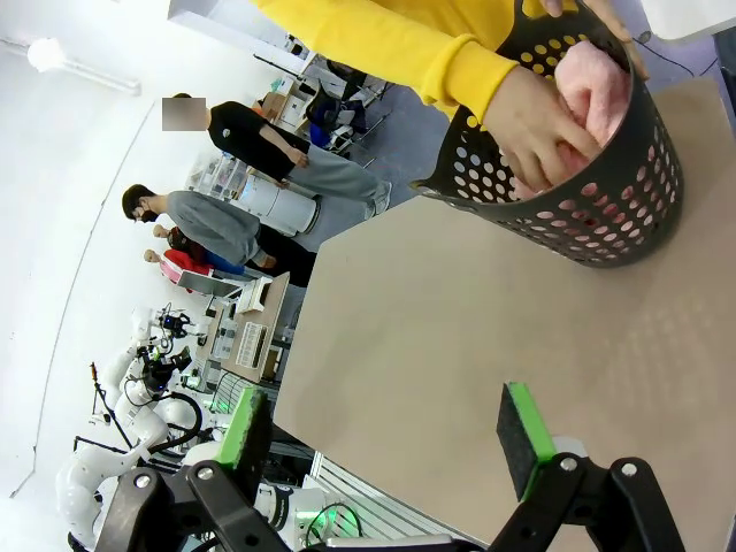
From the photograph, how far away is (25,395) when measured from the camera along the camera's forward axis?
292.9 cm

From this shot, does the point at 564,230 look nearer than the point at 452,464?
Yes

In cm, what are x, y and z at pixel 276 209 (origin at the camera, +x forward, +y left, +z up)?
(436.3, 100.0, 79.1)

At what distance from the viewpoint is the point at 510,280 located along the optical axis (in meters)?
0.58

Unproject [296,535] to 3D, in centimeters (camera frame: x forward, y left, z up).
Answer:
(95.9, 19.6, -67.4)

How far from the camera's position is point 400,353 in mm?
757

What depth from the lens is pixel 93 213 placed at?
3.38 meters

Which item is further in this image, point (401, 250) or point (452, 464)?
point (401, 250)

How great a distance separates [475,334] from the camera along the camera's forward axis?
0.60 metres

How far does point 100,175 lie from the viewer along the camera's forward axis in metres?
3.42

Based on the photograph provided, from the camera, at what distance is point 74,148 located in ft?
10.76

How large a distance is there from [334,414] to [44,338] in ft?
12.29

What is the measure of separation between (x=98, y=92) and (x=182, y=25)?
1163 millimetres

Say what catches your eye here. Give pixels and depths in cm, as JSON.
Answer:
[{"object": "light pink towel", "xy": [599, 99], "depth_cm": 29.7}]

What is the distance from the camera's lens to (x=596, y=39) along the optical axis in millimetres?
327

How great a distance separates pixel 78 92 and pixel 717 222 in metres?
4.92

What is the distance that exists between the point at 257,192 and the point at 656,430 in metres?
4.19

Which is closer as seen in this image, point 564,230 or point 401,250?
point 564,230
